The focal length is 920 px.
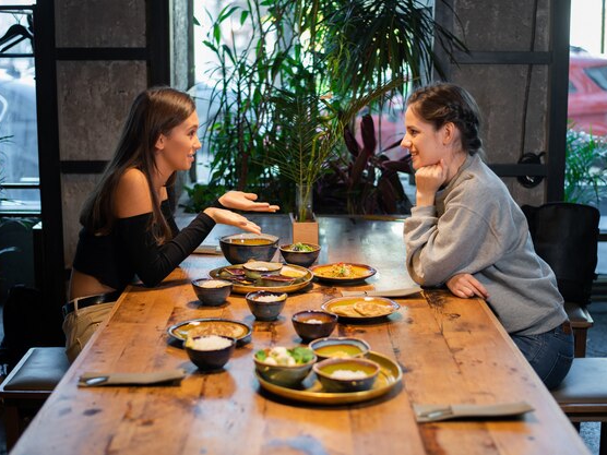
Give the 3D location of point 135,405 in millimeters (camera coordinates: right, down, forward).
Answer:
(-325, 345, 1780)

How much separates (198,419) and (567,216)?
2177 mm

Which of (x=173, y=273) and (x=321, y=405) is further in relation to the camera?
(x=173, y=273)

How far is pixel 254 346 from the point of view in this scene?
2.14m

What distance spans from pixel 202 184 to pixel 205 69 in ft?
2.42

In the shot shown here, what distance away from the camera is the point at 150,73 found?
4426 millimetres

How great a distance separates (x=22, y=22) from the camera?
530cm

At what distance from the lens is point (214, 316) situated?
94.7 inches

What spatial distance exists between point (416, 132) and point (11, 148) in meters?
3.46

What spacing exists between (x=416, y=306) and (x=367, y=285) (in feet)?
0.89

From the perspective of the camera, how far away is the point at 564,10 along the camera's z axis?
440 centimetres

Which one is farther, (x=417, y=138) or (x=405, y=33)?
(x=405, y=33)

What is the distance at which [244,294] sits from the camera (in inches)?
103

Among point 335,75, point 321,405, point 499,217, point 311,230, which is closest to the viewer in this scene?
point 321,405

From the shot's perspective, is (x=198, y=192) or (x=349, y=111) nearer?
(x=349, y=111)

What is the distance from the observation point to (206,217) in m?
2.88

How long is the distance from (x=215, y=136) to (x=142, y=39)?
798 millimetres

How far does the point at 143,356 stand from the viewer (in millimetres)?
2072

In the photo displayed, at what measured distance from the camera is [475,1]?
14.5 ft

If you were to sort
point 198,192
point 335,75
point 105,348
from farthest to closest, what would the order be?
point 198,192
point 335,75
point 105,348

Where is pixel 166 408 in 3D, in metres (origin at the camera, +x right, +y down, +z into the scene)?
(-0.26, 0.35, 1.76)

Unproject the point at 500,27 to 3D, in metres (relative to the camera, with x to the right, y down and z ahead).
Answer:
(0.96, -0.97, 4.44)

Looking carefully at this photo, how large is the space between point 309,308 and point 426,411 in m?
0.82
